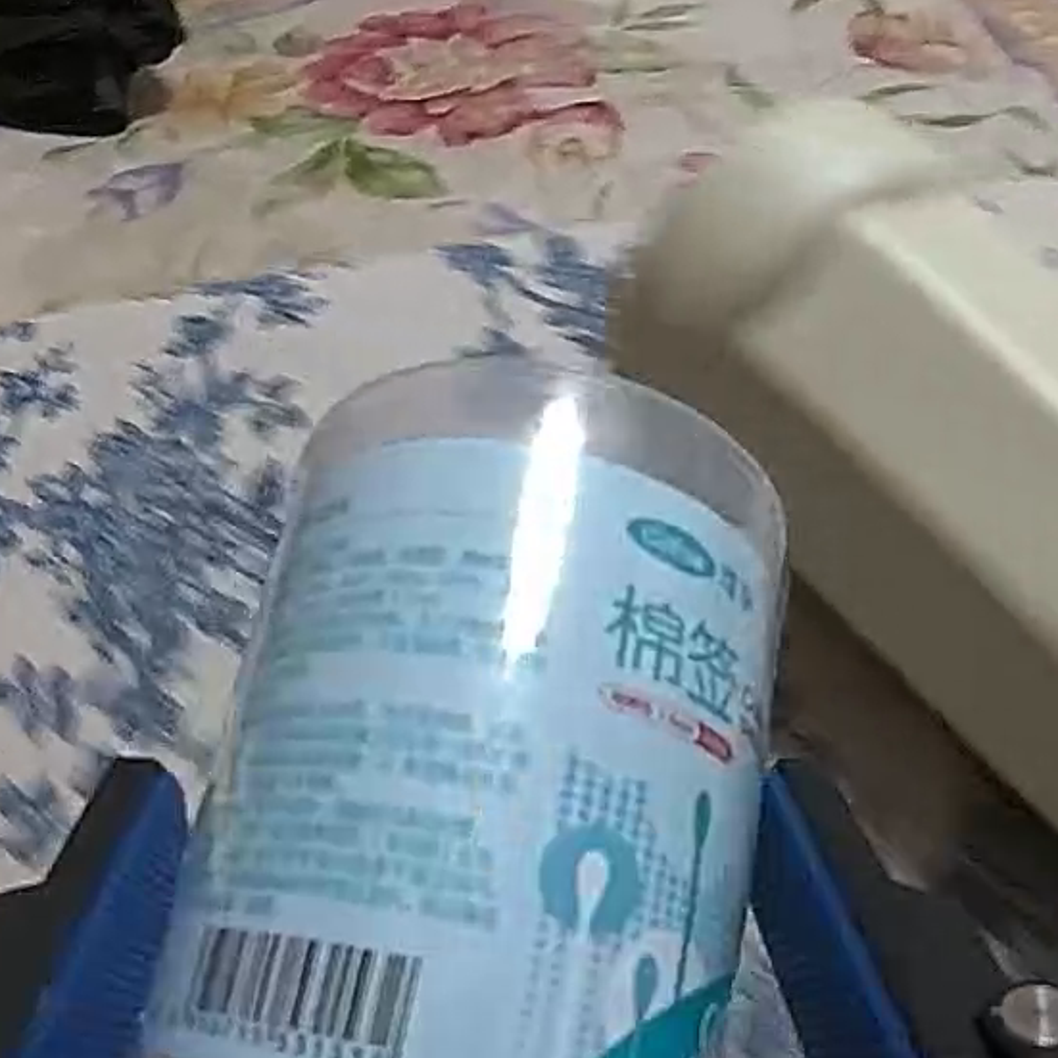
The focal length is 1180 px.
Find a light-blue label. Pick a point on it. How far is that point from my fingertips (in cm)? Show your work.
Where the fingertips would meet: at (471, 787), depth ≈ 13.1 cm
Light-blue label: at (482, 799), depth ≈ 8.9 cm
Forward = object depth - fingertip depth = 8.9 - 13.1 = -4.2 cm
Right of the fingertips ≈ 0.1 cm
Down from the fingertips ≈ -1.0 cm
Distance = √(forward² + right² + down²) = √((-4.2)² + 0.1² + (-1.0)²) = 4.3 cm
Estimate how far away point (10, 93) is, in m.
0.948
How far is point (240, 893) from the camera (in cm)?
8.9
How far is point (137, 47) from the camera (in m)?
0.959
